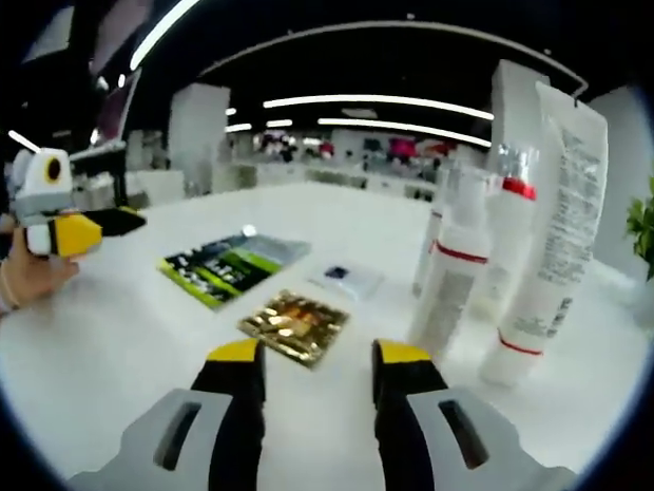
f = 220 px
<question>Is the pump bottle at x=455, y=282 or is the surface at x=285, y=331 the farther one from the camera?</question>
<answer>My answer is the surface at x=285, y=331.</answer>
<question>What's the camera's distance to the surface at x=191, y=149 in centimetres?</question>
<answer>Depth: 303.4 cm.</answer>
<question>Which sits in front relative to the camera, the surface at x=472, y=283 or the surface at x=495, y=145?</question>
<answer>The surface at x=472, y=283 is nearer the lens.</answer>
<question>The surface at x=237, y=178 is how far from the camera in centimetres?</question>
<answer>About 299.7 cm.</answer>
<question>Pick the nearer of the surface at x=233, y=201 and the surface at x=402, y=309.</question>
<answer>the surface at x=402, y=309</answer>
